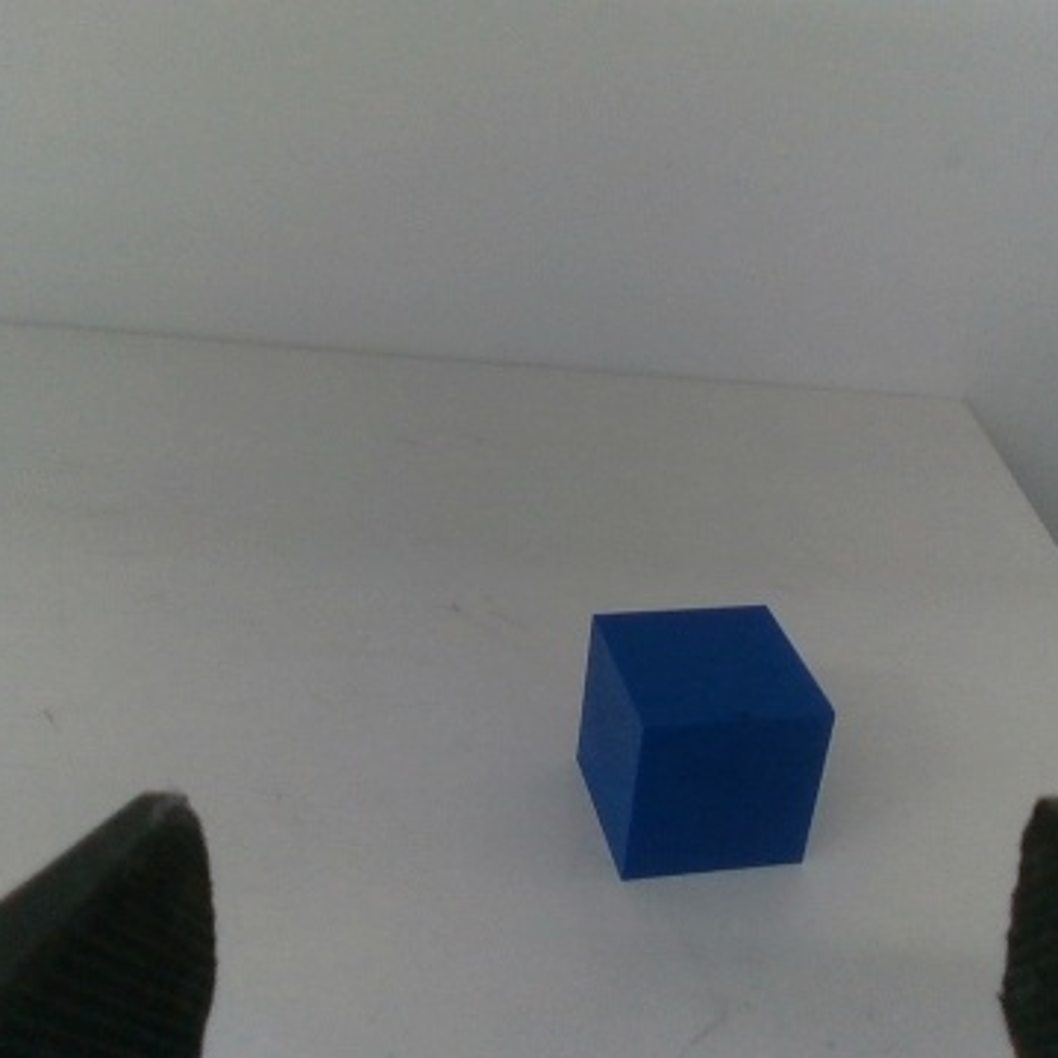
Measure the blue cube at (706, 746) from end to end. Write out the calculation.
Real size ≈ 6.9 cm
Edge pixels: (699, 611), (714, 872)
Apparent size = sqrt((714 - 699)^2 + (872 - 611)^2) = 261 px
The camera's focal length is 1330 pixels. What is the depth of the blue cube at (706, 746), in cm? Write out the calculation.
Distance from the camera = focal length * real size / apparent size = 1330 * 6.9 / 261 = 35.2 cm
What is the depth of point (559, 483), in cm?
54.0
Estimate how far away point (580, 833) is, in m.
0.36
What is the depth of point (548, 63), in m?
0.58
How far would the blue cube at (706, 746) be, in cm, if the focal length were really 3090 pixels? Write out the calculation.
Distance from the camera = focal length * real size / apparent size = 3090 * 6.9 / 261 = 81.7 cm
